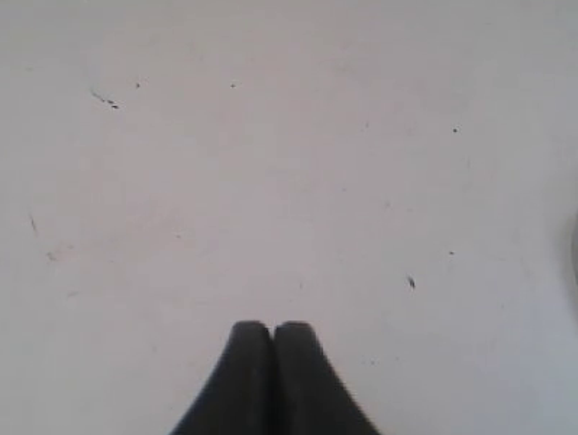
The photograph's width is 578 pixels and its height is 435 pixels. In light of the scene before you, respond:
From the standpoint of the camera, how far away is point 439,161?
0.293 meters

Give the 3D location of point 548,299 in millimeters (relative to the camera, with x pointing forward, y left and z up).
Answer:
(258, -91, -29)

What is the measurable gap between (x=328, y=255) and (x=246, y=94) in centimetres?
8.8

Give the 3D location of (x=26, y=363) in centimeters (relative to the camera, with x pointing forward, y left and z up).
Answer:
(22.8, 8.4, -4.6)

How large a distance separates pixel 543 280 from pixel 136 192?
0.153 meters

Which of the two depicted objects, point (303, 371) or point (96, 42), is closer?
point (303, 371)

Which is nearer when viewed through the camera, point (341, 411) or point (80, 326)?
point (341, 411)

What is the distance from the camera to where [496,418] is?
23.0cm

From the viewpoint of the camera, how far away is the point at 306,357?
10.3 centimetres

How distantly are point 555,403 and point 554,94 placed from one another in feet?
0.490

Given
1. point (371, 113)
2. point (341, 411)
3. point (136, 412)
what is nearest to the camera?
point (341, 411)

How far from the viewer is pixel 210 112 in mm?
299

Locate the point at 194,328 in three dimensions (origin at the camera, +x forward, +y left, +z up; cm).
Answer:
(24.0, 3.2, -3.7)

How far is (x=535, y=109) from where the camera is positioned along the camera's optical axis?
31.7cm

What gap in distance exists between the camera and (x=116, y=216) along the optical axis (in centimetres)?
26.3

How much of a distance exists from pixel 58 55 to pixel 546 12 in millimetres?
241

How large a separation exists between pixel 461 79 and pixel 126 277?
6.97 inches

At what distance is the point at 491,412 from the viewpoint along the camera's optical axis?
23.1 cm

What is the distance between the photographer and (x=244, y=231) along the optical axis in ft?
0.866

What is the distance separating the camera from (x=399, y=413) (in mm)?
228

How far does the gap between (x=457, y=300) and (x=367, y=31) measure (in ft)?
0.490

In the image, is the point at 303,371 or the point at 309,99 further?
the point at 309,99

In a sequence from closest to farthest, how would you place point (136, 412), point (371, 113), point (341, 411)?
point (341, 411), point (136, 412), point (371, 113)
